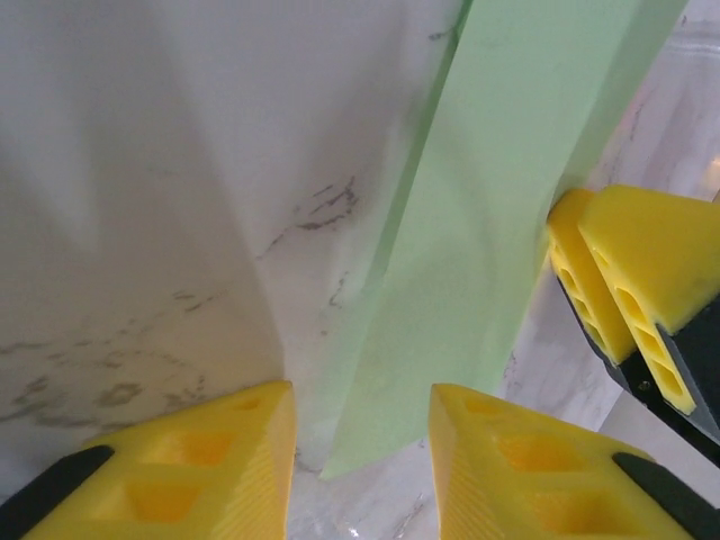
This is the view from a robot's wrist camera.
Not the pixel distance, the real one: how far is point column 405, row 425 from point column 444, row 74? about 10 centimetres
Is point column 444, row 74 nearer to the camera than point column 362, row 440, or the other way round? point column 444, row 74
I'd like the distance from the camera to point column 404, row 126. about 8 centimetres
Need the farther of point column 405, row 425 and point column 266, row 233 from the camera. point column 405, row 425
